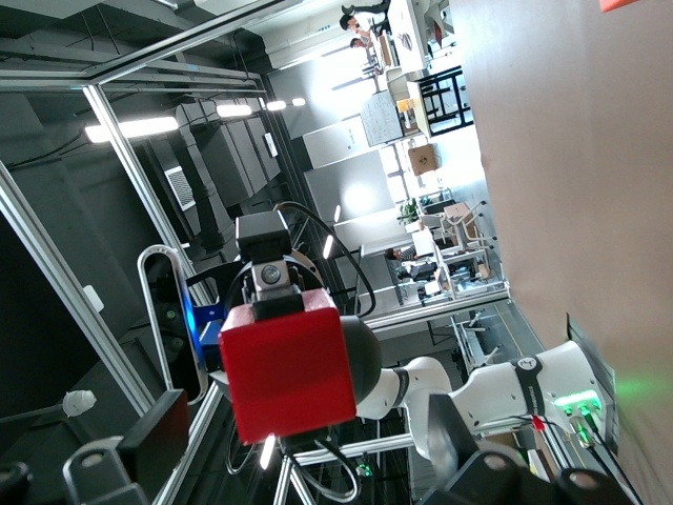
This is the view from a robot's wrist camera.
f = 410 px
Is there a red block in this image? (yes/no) yes
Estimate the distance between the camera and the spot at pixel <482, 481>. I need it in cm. 9.8
